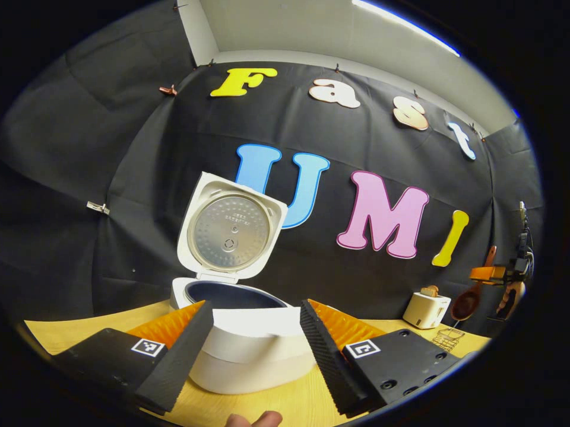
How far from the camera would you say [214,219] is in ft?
1.284

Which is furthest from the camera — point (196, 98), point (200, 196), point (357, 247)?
point (196, 98)

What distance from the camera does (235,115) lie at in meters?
0.688

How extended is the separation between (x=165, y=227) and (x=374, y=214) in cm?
80.7

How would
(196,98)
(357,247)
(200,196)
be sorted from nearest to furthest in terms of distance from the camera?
(200,196) → (357,247) → (196,98)

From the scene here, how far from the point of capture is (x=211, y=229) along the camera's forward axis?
0.392m

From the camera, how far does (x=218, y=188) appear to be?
386mm

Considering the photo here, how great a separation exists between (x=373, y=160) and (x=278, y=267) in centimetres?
57.1

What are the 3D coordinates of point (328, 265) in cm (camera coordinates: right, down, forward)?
(15.7, 20.7, 64.2)

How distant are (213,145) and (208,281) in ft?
1.927

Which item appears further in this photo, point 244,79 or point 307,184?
point 244,79

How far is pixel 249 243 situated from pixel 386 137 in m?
0.702

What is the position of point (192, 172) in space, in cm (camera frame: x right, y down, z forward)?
(-35.8, -18.5, 66.7)

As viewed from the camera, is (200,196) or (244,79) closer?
(200,196)

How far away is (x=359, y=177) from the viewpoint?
63.6 cm

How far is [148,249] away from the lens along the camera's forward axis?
1.981ft

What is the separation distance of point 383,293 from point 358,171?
0.551 m

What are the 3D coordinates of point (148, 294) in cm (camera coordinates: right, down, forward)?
(-54.5, 38.0, 55.9)

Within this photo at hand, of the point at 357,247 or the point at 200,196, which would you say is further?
the point at 357,247

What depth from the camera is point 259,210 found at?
45.5 centimetres

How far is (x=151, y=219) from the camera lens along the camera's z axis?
64.0 centimetres

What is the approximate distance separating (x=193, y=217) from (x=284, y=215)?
0.234m

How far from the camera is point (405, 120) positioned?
25.48 inches
